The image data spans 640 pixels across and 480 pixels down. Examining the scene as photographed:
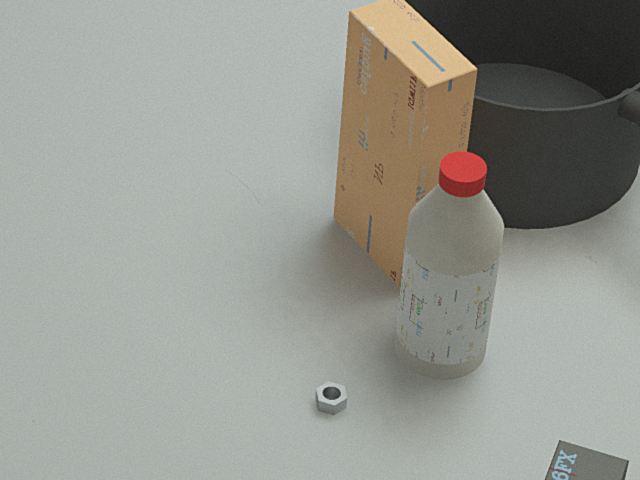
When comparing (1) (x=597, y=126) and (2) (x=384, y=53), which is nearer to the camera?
(2) (x=384, y=53)

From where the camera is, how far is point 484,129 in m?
1.531

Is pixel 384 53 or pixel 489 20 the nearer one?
pixel 384 53

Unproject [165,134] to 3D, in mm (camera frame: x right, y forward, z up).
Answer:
(-117, 1647, 80)

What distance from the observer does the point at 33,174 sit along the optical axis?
5.269ft

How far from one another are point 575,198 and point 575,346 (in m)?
0.128

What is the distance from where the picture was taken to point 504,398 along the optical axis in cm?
146.4

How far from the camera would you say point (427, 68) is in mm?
1417

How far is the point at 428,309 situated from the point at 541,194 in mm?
178

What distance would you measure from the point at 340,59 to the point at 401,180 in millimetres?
271

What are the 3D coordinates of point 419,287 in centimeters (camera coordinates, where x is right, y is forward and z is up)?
(6.6, 142.6, -3.1)

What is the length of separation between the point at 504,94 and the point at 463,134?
251 millimetres

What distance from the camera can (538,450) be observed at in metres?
1.431

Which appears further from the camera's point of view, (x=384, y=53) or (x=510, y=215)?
(x=510, y=215)

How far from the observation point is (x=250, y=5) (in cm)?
177.2

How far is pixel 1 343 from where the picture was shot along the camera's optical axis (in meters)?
1.477

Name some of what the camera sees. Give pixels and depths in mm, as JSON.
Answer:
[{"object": "bottle", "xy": [449, 273], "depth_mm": 1406}, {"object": "nut", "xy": [331, 392], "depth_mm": 1454}]

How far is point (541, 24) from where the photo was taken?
66.84 inches
